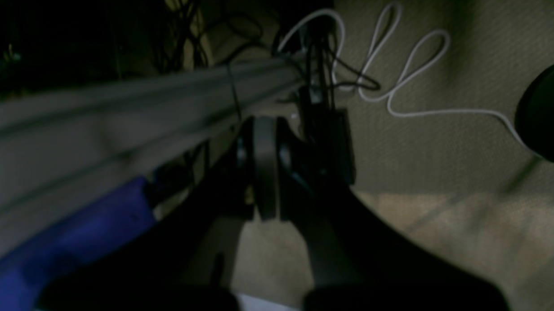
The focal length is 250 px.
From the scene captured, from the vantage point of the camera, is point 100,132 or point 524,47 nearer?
point 100,132

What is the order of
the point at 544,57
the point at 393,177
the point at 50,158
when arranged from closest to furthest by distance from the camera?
1. the point at 50,158
2. the point at 544,57
3. the point at 393,177

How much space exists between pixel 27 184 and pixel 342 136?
366mm

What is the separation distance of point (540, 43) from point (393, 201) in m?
0.285

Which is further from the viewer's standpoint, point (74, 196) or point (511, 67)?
point (511, 67)

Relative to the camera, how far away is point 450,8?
311 mm

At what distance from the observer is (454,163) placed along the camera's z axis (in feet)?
1.255

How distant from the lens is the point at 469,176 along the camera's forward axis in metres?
0.382

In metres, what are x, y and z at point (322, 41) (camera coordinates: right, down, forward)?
(0.065, -0.163, 0.350)

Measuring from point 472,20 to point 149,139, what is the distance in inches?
15.58

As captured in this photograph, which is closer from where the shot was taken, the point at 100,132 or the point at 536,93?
the point at 100,132

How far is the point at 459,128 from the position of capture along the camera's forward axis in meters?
0.361

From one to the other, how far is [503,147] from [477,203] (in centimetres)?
9.6

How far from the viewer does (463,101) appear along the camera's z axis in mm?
346

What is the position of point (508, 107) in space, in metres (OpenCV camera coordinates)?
(0.312, -0.064, 0.331)

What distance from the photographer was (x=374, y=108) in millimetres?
391

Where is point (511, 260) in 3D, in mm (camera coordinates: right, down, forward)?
(389, 175, 408)

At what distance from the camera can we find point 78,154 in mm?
108

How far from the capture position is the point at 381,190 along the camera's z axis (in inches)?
17.39

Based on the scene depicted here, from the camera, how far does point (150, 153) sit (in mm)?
136

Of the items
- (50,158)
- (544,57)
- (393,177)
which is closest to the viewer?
(50,158)

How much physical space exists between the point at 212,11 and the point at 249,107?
0.260 metres
